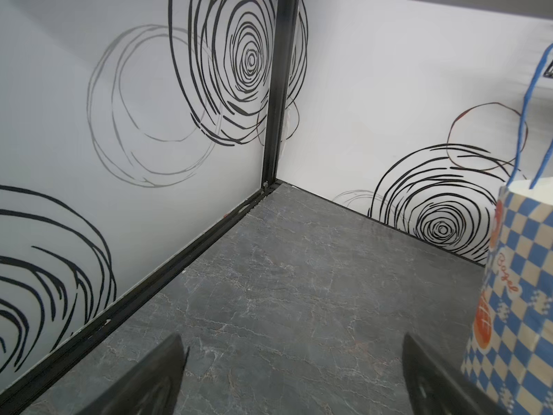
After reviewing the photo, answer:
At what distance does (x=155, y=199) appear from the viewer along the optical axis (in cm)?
35.2

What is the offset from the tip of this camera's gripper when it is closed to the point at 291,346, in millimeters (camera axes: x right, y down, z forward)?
(13, 107, 187)

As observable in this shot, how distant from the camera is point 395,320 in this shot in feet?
1.059

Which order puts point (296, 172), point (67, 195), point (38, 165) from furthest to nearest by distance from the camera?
point (296, 172) → point (67, 195) → point (38, 165)

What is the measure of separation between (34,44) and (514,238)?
1.284ft

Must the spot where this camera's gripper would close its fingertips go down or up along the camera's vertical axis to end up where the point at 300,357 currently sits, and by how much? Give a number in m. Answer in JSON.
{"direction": "down", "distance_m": 0.115}

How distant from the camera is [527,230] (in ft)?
0.461

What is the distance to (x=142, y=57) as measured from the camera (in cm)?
27.5

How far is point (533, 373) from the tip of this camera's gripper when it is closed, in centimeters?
16.1

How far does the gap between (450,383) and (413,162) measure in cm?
50.2

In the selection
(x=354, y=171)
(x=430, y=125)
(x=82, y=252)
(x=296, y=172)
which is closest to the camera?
(x=82, y=252)

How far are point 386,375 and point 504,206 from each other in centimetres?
21.6

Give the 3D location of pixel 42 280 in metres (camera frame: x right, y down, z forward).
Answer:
(-0.243, 0.072, 0.262)

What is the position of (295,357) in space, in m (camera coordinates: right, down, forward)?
(0.023, 0.166, 0.270)

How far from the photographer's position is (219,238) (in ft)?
1.379

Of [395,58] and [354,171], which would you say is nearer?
[395,58]

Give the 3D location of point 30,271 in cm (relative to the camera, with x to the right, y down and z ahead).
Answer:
(-24.4, 6.0, 25.1)

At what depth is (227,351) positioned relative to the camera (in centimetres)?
26.9

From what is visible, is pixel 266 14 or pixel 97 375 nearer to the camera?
pixel 97 375

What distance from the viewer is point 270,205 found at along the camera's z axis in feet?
1.649

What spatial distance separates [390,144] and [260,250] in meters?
0.348

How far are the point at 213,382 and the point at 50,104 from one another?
0.947 ft

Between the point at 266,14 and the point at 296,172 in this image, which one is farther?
the point at 296,172

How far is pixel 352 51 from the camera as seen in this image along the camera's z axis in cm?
45.7

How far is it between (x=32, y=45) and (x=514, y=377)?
0.421 meters

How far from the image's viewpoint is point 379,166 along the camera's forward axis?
0.513 metres

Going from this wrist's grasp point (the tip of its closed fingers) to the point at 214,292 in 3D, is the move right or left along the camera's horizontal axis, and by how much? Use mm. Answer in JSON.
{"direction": "left", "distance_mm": 91}
